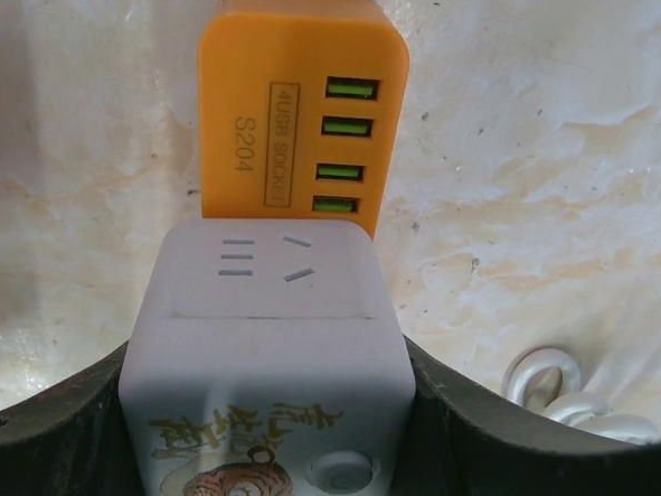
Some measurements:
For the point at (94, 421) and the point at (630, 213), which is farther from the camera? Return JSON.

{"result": "point at (630, 213)"}

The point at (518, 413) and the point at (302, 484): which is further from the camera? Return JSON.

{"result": "point at (302, 484)"}

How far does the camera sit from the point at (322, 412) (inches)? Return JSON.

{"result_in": 3.5}

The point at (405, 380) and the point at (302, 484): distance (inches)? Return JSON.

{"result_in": 1.3}

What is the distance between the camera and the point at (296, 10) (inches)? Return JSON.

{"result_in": 4.2}

